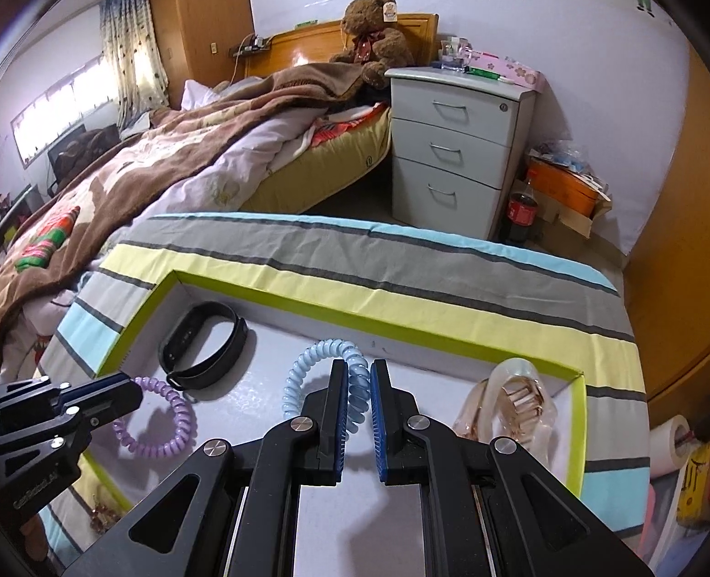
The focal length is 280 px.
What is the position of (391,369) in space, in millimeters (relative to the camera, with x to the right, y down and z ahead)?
(20, 45, 153)

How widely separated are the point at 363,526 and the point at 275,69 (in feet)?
6.75

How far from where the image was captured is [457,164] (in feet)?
2.44

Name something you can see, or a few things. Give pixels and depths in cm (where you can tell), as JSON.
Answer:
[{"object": "light blue spiral hair tie", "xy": [304, 371]}, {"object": "bed", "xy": [130, 175], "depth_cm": 53.7}, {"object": "purple spiral hair tie", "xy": [180, 432]}, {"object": "black wristband", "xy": [203, 353]}]

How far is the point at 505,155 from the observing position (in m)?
0.62

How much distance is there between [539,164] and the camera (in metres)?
0.74

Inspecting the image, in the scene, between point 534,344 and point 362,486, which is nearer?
point 362,486

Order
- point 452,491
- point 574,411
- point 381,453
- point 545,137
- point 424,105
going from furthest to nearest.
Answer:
point 545,137 > point 424,105 > point 574,411 > point 381,453 > point 452,491

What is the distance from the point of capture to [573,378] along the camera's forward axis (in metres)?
0.11

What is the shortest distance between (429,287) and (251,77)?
1.99 metres

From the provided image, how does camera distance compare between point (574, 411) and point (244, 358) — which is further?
point (244, 358)

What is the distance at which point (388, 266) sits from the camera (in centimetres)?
20.8

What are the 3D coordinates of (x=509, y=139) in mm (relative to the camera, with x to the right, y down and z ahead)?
(407, -401, 587)

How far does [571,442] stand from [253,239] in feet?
0.91

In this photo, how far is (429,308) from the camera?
0.18 metres

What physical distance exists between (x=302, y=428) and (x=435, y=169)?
34.78 inches

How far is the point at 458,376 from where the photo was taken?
14.5 centimetres

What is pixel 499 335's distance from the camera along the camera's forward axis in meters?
0.16
